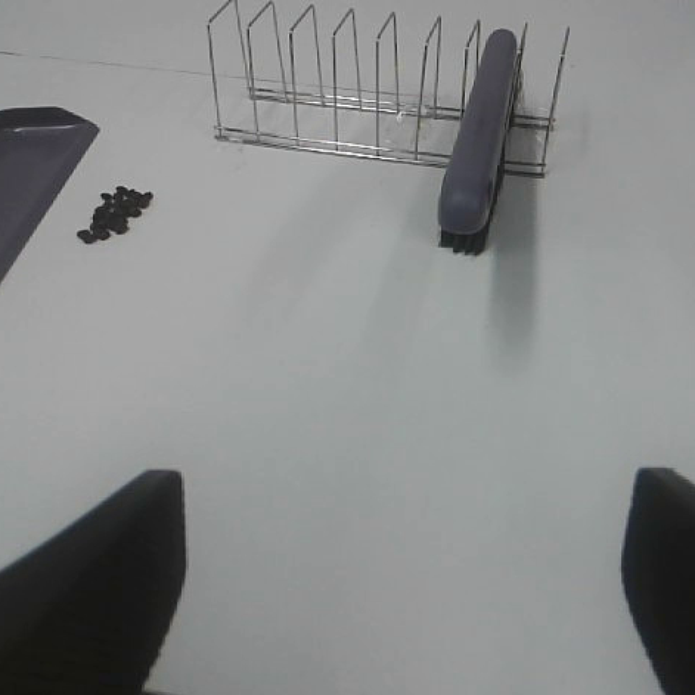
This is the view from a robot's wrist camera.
[request] lateral delta fingertips to the brush
Answer in inches. No need to be exact. Format: JSON Positive means left.
[reply] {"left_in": -2}
[request] Which vertical adjustment, up or down in the camera picture, aims the jaws straight at the brush? Format: JSON
[reply] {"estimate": "up"}
[request] At what distance from the camera does the brush appear (inches)? No need to be exact. Format: JSON
[reply] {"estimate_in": 18}
